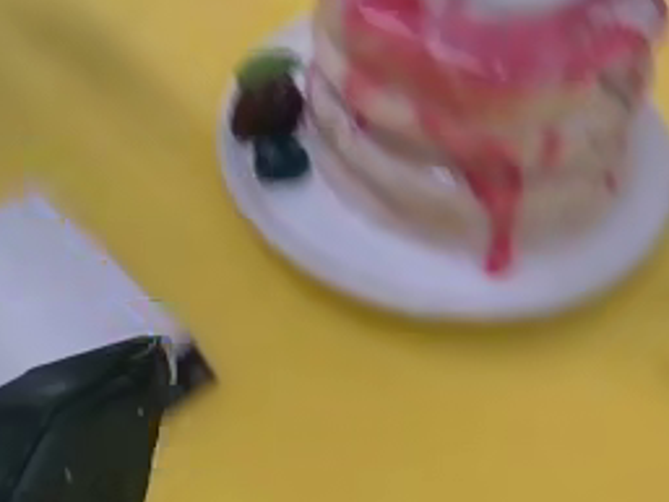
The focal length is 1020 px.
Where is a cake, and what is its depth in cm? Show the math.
Position in the image: (488, 19)
Edges: (315, 9), (647, 89)
Size in the image = √((647 − 315)² + (89 − 9)²) = 342 px
Physical size ≈ 7.8 cm
Depth = focal length × physical size ÷ size in the image = 1020 × 7.8 ÷ 342 = 23.3 cm
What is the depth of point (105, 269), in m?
0.24
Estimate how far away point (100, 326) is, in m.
0.23
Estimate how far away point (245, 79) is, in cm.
27.4
